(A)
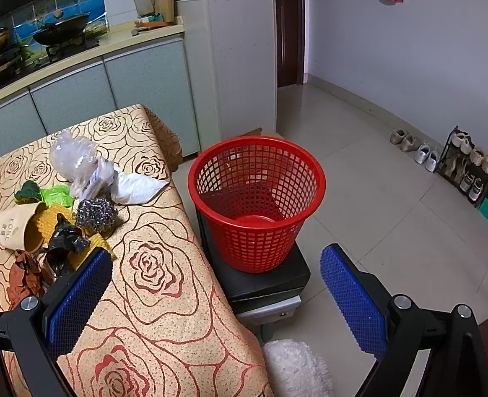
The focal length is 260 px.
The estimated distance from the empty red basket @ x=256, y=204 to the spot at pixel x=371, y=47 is 1.803 m.
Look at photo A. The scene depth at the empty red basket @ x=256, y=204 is 0.544 m.
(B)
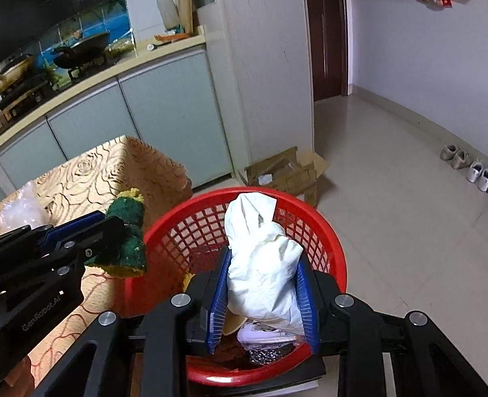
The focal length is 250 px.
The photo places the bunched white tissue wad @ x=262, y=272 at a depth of 0.095 m.
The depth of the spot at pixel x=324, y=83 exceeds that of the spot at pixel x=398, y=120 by 0.344 m.
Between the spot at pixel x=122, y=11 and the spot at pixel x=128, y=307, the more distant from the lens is the spot at pixel x=122, y=11.
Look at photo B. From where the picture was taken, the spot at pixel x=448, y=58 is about 0.961 m away.
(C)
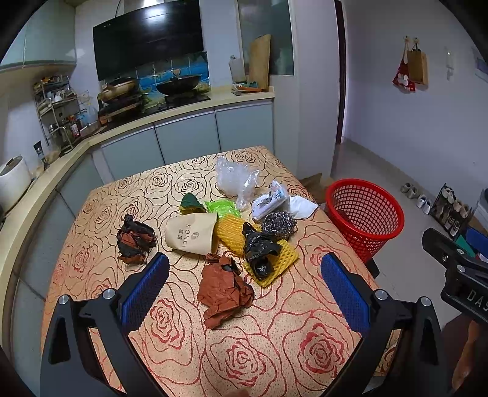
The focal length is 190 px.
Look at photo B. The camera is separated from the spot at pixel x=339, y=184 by 1.197 m.
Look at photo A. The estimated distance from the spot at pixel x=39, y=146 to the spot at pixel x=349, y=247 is 1.172 m.
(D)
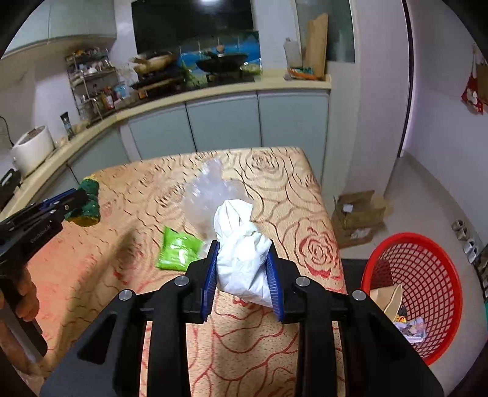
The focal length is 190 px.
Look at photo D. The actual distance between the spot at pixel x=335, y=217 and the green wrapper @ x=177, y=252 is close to 0.916 m.
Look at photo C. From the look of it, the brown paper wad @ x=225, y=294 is 0.206 m from the camera.
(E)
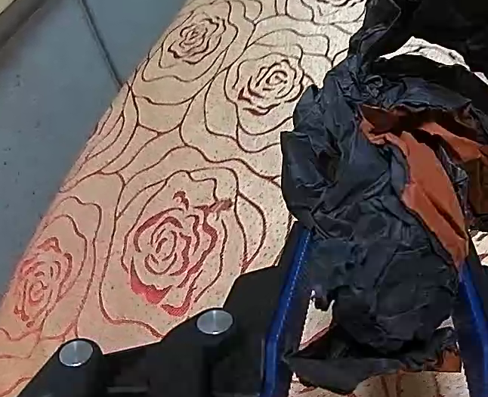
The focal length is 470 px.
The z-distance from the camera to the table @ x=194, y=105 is 0.347 m.
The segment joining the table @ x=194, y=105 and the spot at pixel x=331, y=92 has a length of 0.249 m.
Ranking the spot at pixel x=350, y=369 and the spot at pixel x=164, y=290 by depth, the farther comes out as the spot at pixel x=164, y=290.
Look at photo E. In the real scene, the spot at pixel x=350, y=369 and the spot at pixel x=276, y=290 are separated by 0.026 m, point to point.
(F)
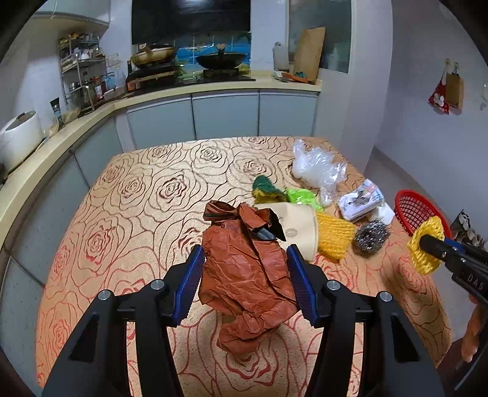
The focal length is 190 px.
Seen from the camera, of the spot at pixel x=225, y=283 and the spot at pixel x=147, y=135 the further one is the spot at pixel x=147, y=135.
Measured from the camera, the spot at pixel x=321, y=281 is 0.078 m away.
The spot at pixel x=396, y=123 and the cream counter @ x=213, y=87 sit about 2.074 m from each other.
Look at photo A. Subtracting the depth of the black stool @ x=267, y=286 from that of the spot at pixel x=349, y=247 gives 0.604 m.
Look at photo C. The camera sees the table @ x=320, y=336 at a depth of 0.181 m.
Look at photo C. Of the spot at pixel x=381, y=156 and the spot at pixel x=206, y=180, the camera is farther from the spot at pixel x=381, y=156.
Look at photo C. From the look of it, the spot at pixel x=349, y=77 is 1.656 m from the camera.
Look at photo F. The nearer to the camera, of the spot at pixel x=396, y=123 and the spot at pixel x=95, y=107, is the spot at pixel x=95, y=107.
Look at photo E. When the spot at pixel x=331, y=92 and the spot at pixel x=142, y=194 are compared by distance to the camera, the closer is the spot at pixel x=331, y=92.
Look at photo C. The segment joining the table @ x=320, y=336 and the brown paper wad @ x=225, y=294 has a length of 0.137 m.
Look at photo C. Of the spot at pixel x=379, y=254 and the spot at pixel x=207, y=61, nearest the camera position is the spot at pixel x=379, y=254.
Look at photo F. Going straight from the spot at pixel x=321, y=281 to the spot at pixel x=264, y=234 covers 0.042 m.
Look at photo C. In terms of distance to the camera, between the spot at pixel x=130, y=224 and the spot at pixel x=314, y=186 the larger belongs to the spot at pixel x=314, y=186.
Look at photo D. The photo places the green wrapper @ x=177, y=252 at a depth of 0.214 m.
